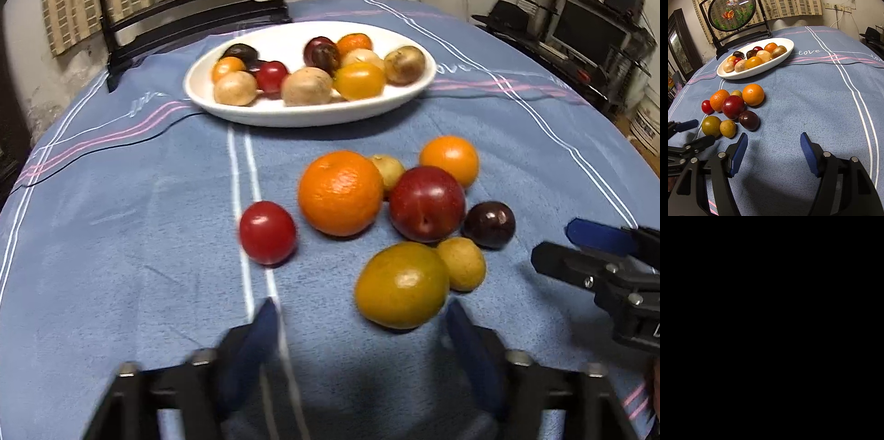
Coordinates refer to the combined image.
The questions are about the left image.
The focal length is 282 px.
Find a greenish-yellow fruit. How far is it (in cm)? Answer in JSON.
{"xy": [402, 284], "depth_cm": 10.6}
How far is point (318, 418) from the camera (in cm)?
10.0
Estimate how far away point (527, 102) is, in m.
0.28
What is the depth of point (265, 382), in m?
0.11
